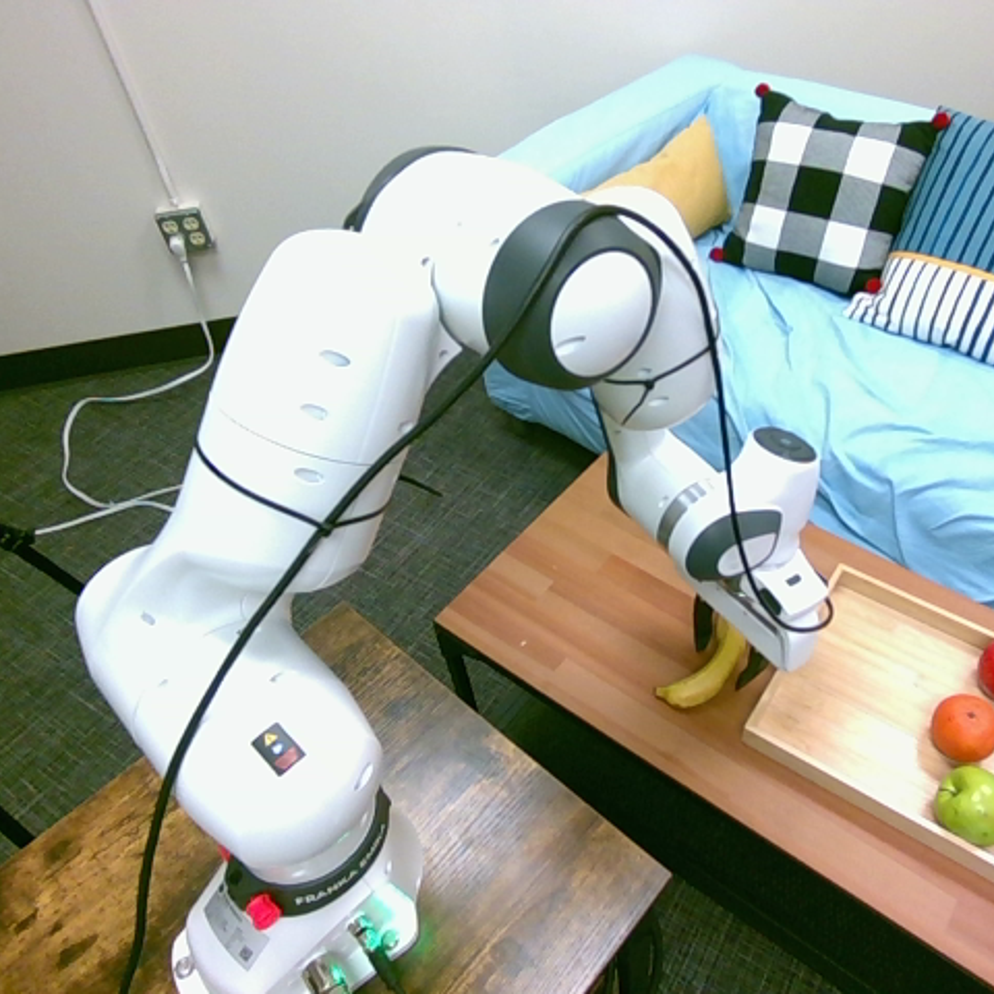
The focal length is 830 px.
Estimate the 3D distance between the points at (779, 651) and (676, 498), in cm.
23.2
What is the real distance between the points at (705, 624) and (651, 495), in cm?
26.9
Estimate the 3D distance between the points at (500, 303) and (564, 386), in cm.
5.8
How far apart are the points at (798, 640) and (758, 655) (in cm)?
8.1
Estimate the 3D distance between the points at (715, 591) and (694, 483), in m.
0.213
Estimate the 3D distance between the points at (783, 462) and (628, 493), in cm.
15.9
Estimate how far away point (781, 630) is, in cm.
89.3
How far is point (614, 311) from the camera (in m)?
0.443
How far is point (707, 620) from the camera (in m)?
1.021
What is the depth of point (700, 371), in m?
0.609
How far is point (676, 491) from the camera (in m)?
0.810
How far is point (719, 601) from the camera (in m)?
0.976
